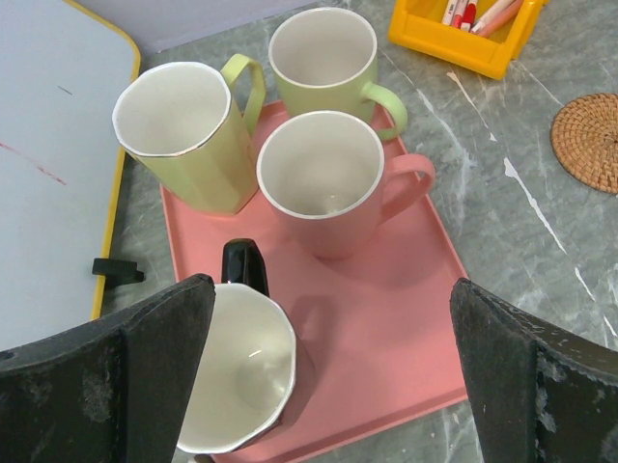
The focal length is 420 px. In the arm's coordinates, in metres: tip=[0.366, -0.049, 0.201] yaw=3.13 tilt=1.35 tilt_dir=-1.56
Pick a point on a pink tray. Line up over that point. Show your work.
Pink tray: pixel (366, 303)
Where the gripper would land: (359, 366)
Error right in the image ≈ 0.005 m
Error up in the image ≈ 0.048 m
Image right, in the arm's axes = (cos(yaw), sin(yaw)) = (cos(3.13), sin(3.13)) = (-1.000, 0.012)
Image up, in the arm's axes = (-sin(yaw), cos(yaw)) = (-0.012, -1.000)
Move = error right × image right + error up × image up = 0.005 × (-1.000, 0.012) + 0.048 × (-0.012, -1.000) = (-0.006, -0.048) m
Target = tip + move = (0.366, -0.049) + (-0.006, -0.048) = (0.360, -0.097) m
Distance to move = √((-0.006)² + (-0.048)²) = 0.048 m
Lined up to begin with (within 0.02 m)? 0.048 ≥ 0.02, so no
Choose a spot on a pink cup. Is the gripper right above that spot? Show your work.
Pink cup: pixel (325, 174)
Where the gripper would land: (359, 366)
Error right in the image ≈ -0.023 m
Error up in the image ≈ 0.137 m
Image right, in the arm's axes = (cos(yaw), sin(yaw)) = (cos(3.13), sin(3.13)) = (-1.000, 0.012)
Image up, in the arm's axes = (-sin(yaw), cos(yaw)) = (-0.012, -1.000)
Move = error right × image right + error up × image up = -0.023 × (-1.000, 0.012) + 0.137 × (-0.012, -1.000) = (0.021, -0.137) m
Target = tip + move = (0.366, -0.049) + (0.021, -0.137) = (0.387, -0.186) m
Distance to move = √(0.021² + (-0.137)²) = 0.139 m
Lined up (within 0.02 m)? 0.139 ≥ 0.02, so no
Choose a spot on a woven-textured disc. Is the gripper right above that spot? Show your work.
Woven-textured disc: pixel (616, 145)
Where the gripper would land: (359, 366)
Error right in the image ≈ 0.230 m
Error up in the image ≈ 0.187 m
Image right, in the arm's axes = (cos(yaw), sin(yaw)) = (cos(3.13), sin(3.13)) = (-1.000, 0.012)
Image up, in the arm's axes = (-sin(yaw), cos(yaw)) = (-0.012, -1.000)
Move = error right × image right + error up × image up = 0.230 × (-1.000, 0.012) + 0.187 × (-0.012, -1.000) = (-0.232, -0.184) m
Target = tip + move = (0.366, -0.049) + (-0.232, -0.184) = (0.134, -0.233) m
Distance to move = √((-0.232)² + (-0.184)²) = 0.296 m
Lined up (within 0.02 m)? 0.296 ≥ 0.02, so no
